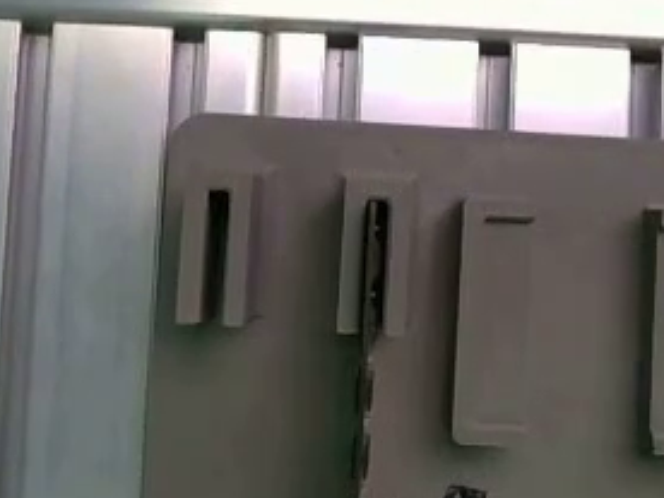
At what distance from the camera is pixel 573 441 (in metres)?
0.24

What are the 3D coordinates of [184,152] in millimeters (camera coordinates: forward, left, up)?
(238, 37, 24)

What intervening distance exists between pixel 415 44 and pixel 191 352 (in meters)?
0.10

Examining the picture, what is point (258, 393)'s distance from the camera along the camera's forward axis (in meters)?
0.24

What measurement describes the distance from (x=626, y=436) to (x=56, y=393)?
5.60 inches

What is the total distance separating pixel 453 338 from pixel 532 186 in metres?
0.04

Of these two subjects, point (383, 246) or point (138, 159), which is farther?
point (138, 159)

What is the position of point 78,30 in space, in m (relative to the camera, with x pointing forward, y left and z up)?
(0.242, 0.065, 0.056)

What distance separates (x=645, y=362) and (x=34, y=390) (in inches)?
5.97

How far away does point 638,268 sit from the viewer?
237 millimetres

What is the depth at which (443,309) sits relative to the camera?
23.7 cm

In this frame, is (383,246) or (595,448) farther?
(595,448)

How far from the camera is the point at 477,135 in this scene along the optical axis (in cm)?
23.6

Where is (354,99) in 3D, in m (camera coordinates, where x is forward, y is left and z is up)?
(0.243, -0.006, 0.038)

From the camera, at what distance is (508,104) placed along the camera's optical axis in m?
0.24

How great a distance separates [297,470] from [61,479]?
2.34 inches

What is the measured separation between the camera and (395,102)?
241 millimetres

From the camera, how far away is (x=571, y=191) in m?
0.24

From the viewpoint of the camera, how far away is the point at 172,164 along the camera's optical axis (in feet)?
0.78

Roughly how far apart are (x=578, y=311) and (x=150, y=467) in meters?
0.11
